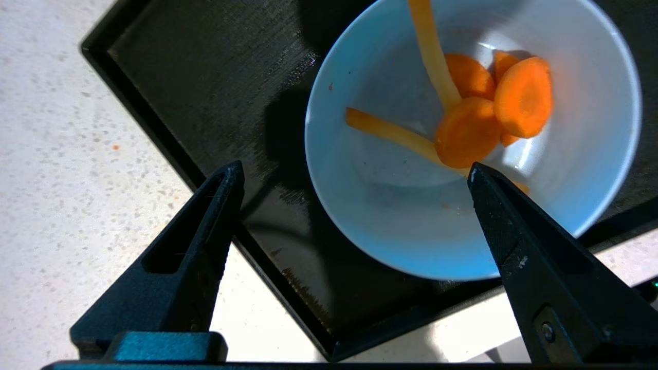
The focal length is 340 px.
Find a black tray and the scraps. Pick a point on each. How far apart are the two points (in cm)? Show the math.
Black tray: pixel (195, 87), depth ≈ 17.6 cm
Scraps: pixel (472, 113), depth ≈ 13.6 cm
Difference in the image plane ≈ 13.1 cm
Depth difference = 17.6 − 13.6 = 4.0 cm
Straight-line distance = √(difference in the image plane² + depth difference²) = √(13.1² + 4.0²) = 13.7 cm
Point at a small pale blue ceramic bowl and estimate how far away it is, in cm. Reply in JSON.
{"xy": [411, 226], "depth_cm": 17.1}
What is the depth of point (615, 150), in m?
0.116
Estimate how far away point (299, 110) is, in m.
0.173
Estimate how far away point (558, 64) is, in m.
0.131
